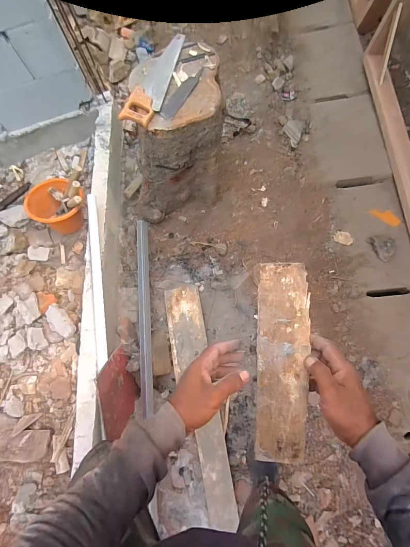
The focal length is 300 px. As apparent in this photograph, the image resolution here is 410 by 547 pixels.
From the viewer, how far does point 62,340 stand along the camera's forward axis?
4.163 ft

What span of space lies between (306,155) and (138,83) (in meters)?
1.02

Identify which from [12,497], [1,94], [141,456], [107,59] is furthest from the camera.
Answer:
[107,59]

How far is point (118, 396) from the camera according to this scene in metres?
1.13

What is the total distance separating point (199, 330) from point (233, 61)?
1.65m

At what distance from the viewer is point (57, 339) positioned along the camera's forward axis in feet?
4.17

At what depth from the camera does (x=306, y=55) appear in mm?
2003

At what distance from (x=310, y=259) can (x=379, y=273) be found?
0.35 metres

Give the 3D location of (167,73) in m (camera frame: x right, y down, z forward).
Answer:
(-0.140, -0.748, 1.113)

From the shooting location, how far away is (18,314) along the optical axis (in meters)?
1.28

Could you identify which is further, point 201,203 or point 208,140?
point 201,203

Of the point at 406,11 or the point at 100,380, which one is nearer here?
the point at 100,380

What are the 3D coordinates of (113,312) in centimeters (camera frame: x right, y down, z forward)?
(-40.5, 17.3, 131.8)

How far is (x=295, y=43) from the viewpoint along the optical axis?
2.04 meters

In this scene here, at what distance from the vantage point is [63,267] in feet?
4.74

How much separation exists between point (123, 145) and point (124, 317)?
99.3 cm

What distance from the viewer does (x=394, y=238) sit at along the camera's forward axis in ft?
4.84

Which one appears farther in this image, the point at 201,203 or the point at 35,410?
the point at 201,203

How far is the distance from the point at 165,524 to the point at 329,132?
219.7 centimetres

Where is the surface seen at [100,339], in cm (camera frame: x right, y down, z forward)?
(-39.0, 24.9, 111.2)

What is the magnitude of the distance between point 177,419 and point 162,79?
1152 millimetres

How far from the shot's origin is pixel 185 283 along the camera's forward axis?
4.647 feet

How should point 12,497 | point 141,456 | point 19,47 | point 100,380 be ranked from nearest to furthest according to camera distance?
point 141,456 → point 100,380 → point 12,497 → point 19,47
